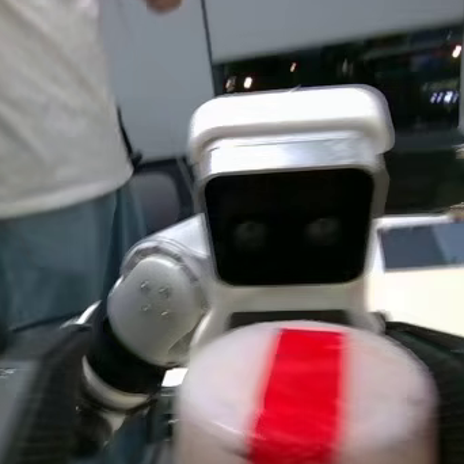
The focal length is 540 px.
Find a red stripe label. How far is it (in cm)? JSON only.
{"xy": [296, 430], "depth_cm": 7.4}
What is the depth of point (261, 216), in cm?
12.0
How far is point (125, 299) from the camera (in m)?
0.274
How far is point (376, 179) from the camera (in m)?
0.111
